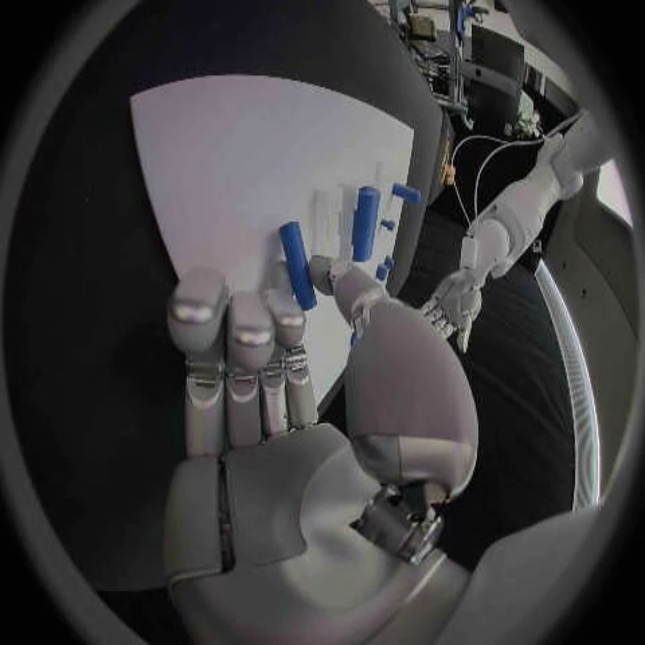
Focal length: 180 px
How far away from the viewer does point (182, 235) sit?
Around 7.3 centimetres.

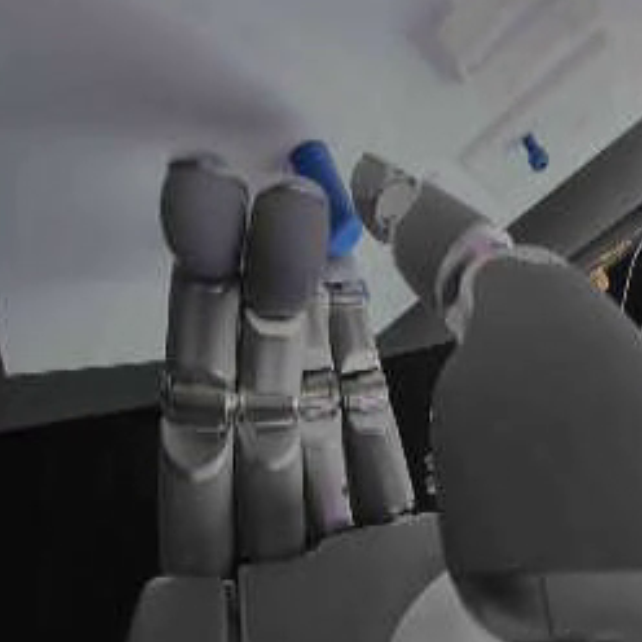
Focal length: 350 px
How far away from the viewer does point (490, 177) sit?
Around 22.3 centimetres.

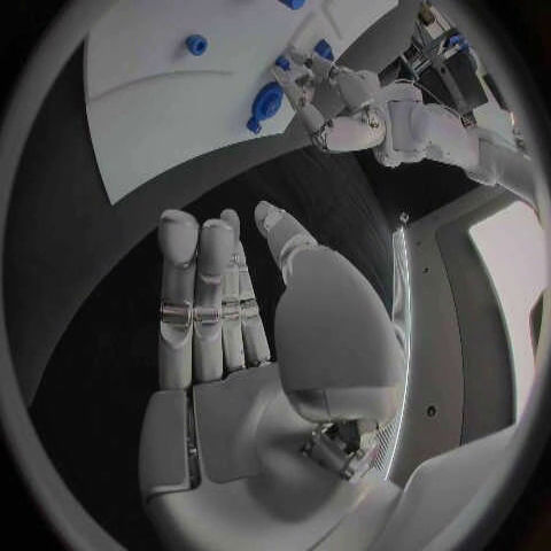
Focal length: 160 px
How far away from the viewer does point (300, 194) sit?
Around 106.6 centimetres.

